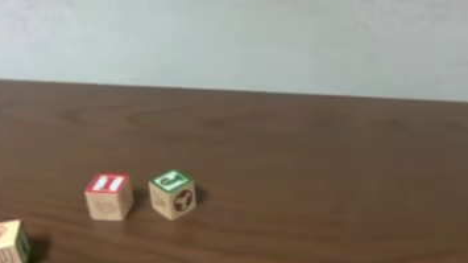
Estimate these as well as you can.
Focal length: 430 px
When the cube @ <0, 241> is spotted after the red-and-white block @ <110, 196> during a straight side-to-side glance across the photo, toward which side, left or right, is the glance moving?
left

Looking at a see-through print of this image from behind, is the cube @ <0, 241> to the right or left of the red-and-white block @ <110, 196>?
right

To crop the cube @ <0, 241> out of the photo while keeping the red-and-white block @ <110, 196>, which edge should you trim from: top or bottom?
bottom

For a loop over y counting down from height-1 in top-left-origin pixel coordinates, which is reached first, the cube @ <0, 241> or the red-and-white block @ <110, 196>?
the cube

